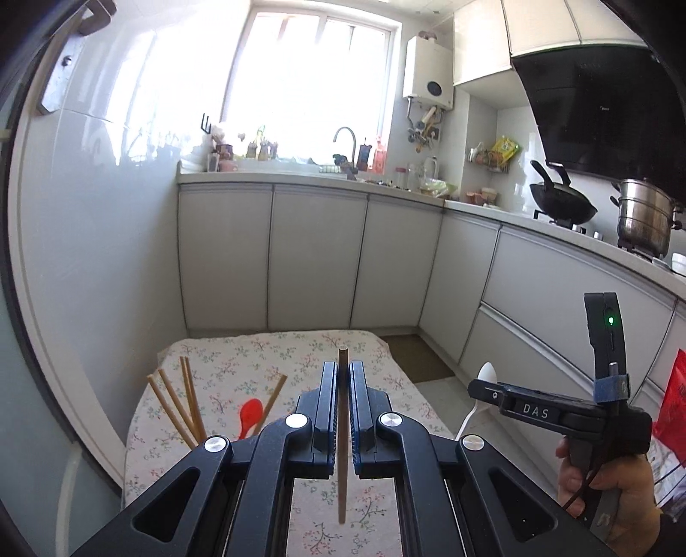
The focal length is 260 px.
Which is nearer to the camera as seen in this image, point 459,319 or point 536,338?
point 536,338

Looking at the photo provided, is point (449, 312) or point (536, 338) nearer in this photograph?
point (536, 338)

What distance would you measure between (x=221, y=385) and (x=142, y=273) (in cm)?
44.8

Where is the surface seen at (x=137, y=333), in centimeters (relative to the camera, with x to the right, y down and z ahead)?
(-60.5, 9.5, 59.7)

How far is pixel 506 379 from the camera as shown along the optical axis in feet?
2.739

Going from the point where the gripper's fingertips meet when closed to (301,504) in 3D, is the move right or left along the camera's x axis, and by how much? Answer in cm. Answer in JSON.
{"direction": "left", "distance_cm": 6.4}

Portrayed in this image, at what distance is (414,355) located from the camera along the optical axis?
4.301ft

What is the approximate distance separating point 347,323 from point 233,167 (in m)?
1.086

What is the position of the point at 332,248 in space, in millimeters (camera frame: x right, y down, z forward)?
(-53, -228, 1131)

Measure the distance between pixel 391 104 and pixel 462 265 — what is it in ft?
4.005

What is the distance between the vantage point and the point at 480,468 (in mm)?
50

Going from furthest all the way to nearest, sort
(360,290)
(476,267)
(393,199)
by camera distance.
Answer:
(360,290) > (393,199) > (476,267)

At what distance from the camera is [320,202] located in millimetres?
1037

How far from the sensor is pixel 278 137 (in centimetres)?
137.9

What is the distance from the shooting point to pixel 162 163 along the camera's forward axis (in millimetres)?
640

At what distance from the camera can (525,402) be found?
0.140 metres

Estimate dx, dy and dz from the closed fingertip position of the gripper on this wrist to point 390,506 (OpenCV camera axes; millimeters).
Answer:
(72, 286, 186)

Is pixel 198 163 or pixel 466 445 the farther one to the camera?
pixel 198 163

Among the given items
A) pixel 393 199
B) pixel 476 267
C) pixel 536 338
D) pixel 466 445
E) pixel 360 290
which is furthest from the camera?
pixel 360 290

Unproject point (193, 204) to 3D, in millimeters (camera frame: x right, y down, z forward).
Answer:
(-609, -389, 889)

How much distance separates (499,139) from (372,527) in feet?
6.464

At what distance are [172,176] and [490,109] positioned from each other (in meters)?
1.895

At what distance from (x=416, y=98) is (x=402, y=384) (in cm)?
171.0

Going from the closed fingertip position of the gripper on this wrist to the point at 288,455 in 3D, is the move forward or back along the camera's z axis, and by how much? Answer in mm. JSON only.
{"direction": "back", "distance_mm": 67}

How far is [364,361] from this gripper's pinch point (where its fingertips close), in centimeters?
56.9

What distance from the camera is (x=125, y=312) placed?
1.719 ft

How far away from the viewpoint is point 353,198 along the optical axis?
1066 mm
